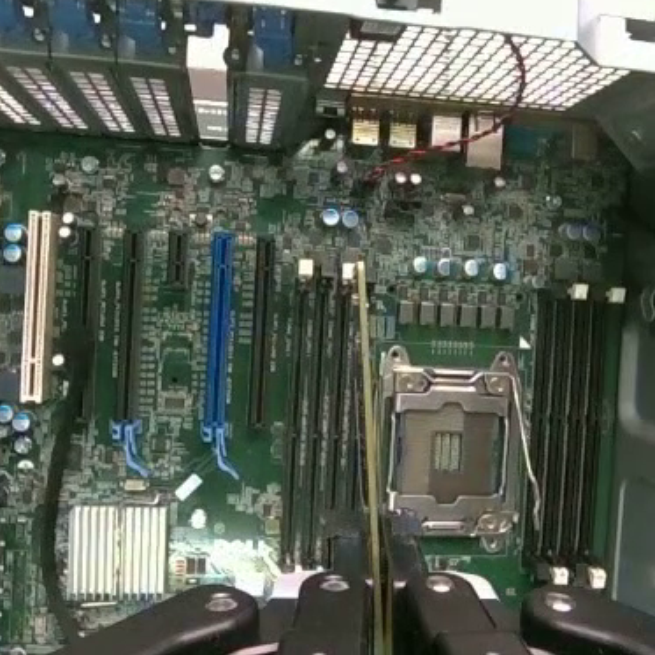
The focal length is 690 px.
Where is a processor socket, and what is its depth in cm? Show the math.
Position in the image: (452, 438)
Opposite edges: (451, 367), (451, 534)
Span in the image = 534 - 367 = 167 px
Actual span ≈ 8.4 cm
Distance from the camera = focal length · actual span / span in the image = 690 · 8.4 / 167 = 34.7 cm
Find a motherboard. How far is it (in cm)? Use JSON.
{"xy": [164, 306], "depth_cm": 33.0}
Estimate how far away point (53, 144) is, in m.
0.322
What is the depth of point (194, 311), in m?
0.332
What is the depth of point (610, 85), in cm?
27.6
